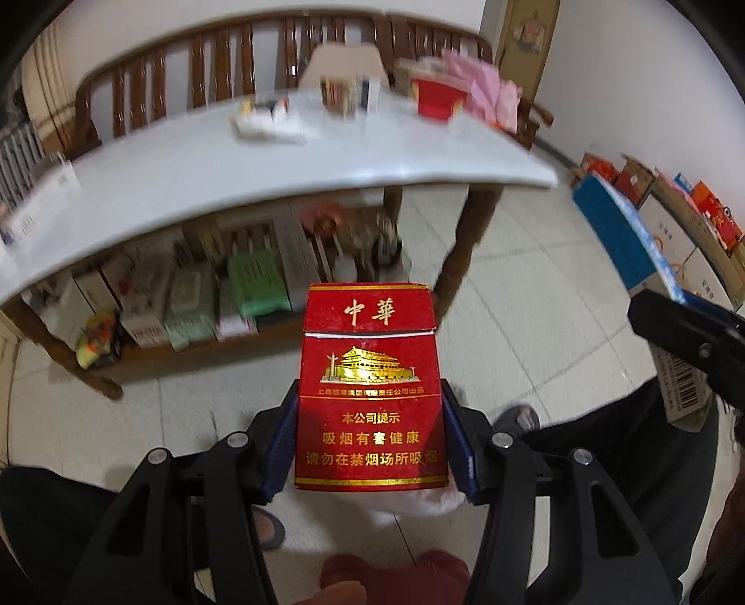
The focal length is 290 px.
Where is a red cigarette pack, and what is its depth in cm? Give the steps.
Position in the image: (368, 386)
Endpoints: (298, 388), (441, 388)
Size in the image = 441 - 298 = 143 px
True size: about 5.4 cm
Depth = focal length * true size / size in the image = 290 * 5.4 / 143 = 11.0 cm
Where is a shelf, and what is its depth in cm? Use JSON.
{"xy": [266, 332], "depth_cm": 53.1}
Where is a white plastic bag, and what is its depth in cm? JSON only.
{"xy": [401, 505], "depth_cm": 33.1}
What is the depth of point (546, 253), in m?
1.062
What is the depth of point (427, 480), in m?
0.086
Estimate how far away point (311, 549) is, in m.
0.439
